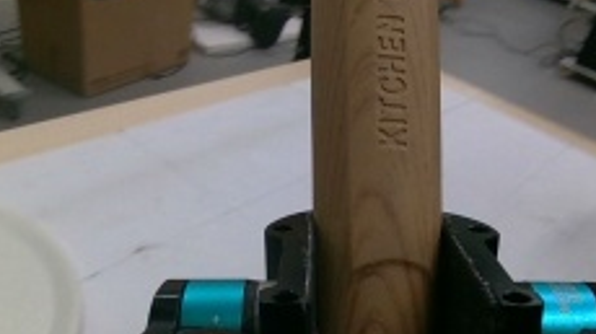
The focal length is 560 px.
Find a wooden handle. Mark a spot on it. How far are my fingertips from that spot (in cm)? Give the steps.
Where the fingertips would meet: at (369, 272), depth ≈ 11.4 cm
Wooden handle: at (377, 11), depth ≈ 8.7 cm
Forward = object depth - fingertip depth = 8.7 - 11.4 = -2.7 cm
Right of the fingertips ≈ -0.1 cm
Down from the fingertips ≈ -4.2 cm
Total distance = √(forward² + right² + down²) = √((-2.7)² + (-0.1)² + (-4.2)²) = 5.0 cm
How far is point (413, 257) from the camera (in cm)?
8.4
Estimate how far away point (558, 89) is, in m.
2.830
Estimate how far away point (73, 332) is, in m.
0.274
